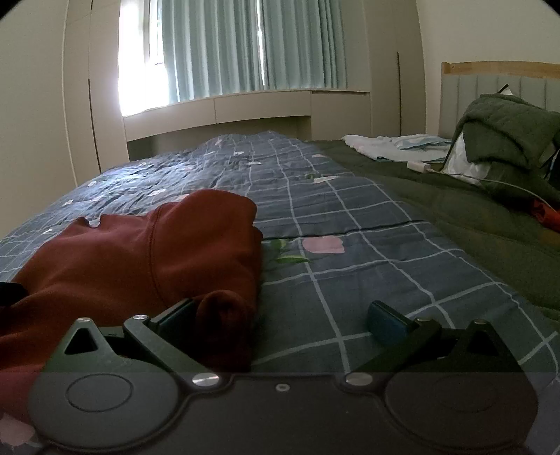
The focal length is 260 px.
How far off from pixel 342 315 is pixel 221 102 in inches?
71.77

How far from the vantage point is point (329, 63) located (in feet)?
6.290

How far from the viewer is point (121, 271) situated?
153 millimetres

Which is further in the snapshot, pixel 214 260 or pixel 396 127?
pixel 396 127

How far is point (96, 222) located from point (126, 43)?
2187 mm

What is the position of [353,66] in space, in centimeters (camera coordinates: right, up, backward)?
(58.6, 147.8, -181.6)

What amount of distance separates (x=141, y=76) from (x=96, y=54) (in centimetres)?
59.1

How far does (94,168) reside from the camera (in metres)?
1.583

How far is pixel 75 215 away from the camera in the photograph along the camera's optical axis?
0.453 m

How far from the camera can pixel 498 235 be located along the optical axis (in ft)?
0.970

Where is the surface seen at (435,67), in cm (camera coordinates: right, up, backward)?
(117.8, 135.5, -145.9)

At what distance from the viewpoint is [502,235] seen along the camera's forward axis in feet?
0.972

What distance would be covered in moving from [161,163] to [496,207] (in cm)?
107.6

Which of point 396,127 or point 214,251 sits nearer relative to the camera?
point 214,251

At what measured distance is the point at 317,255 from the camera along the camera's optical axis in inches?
9.22

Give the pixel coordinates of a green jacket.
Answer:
(508,129)

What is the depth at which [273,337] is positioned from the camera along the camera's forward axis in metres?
0.149

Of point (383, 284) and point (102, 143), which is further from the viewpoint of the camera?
point (102, 143)
